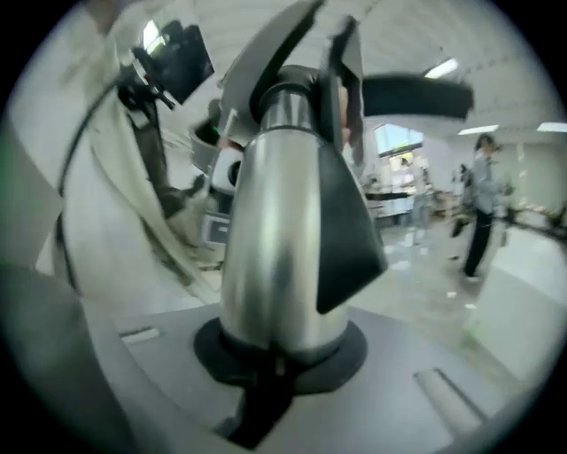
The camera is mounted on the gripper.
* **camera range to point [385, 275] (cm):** 130.9
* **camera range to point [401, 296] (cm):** 95.1
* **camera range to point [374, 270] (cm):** 4.9
